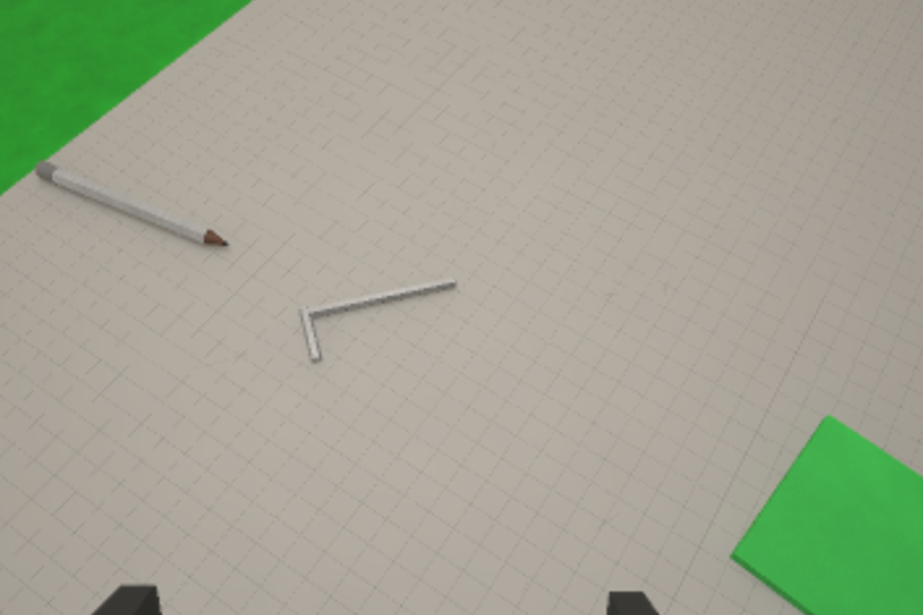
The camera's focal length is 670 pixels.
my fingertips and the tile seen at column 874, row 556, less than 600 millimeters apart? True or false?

True.

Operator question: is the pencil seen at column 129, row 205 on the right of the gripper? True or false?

False.

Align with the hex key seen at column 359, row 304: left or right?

Left.

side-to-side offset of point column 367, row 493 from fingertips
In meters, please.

0.025 meters left.

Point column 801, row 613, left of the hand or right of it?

Right.

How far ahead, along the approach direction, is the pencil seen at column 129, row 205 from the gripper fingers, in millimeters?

~292 millimeters.

